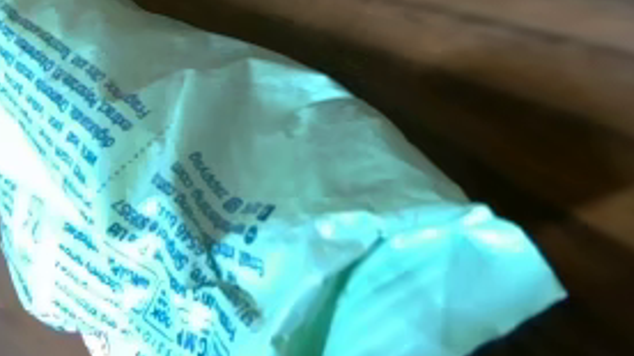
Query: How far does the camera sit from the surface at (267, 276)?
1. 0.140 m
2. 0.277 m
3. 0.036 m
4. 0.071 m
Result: 4.
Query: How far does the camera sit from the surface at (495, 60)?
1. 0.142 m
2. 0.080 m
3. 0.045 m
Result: 2.
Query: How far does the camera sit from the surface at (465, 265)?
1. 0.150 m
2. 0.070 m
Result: 2.
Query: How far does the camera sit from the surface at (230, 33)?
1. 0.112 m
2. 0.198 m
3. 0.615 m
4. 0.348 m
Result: 1.
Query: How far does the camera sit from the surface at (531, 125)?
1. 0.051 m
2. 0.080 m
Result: 2.
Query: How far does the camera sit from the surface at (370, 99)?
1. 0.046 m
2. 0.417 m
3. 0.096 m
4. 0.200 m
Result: 3.
